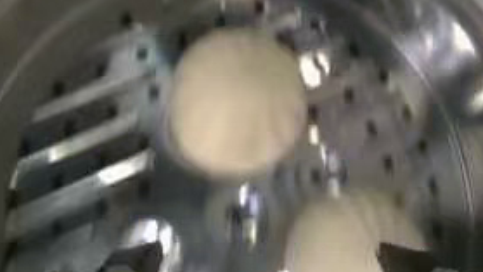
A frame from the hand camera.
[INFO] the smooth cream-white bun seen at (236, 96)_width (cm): 7.0
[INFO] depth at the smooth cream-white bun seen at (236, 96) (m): 0.280
